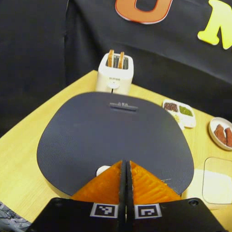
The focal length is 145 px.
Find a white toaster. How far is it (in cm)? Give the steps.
Pixel: (114, 71)
Endpoints: (98, 69), (133, 75)
Size in pixels = √((133 - 98)² + (75 - 69)²) = 36 px
Physical size ≈ 10.8 cm
Depth = focal length × physical size / size in pixels = 145 × 10.8 / 36 = 43.5 cm
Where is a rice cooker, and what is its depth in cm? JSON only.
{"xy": [113, 139], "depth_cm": 21.6}
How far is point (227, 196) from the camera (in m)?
0.266
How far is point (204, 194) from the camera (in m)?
0.273
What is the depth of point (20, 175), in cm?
22.2
